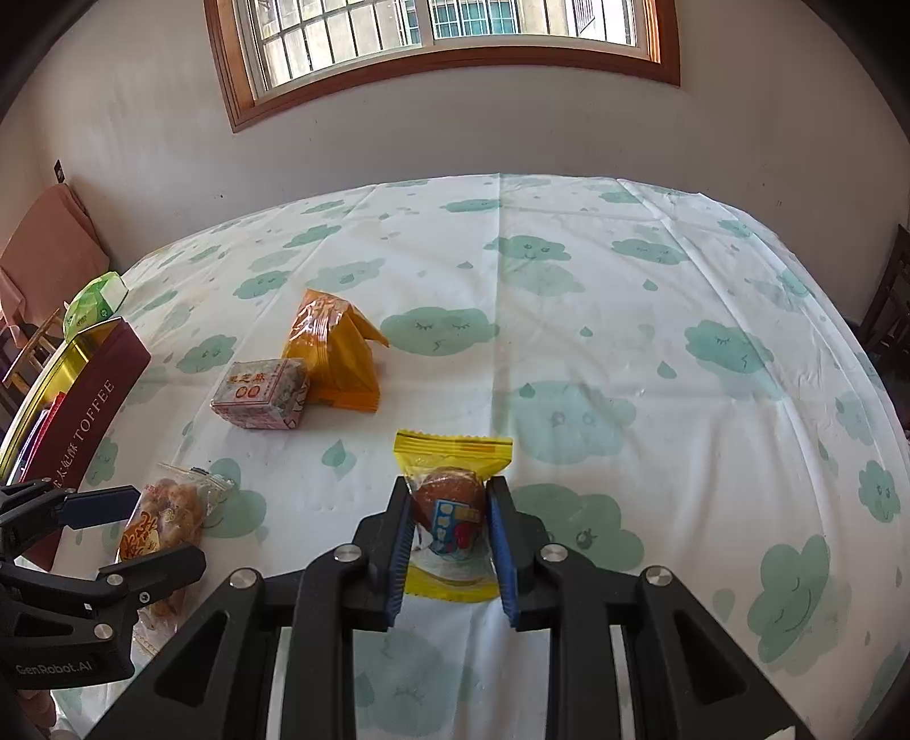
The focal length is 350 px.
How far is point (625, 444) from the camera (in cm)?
13.6
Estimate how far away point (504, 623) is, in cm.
9.8
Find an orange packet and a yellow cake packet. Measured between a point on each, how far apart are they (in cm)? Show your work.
Orange packet: at (330, 332), depth ≈ 16.0 cm
Yellow cake packet: at (447, 471), depth ≈ 11.4 cm
Gap in the image plane ≈ 7.9 cm
Depth gap = 16.0 − 11.4 = 4.6 cm
Distance = √(gap in the image plane² + depth gap²) = √(7.9² + 4.6²) = 9.1 cm
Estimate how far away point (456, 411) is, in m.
0.159
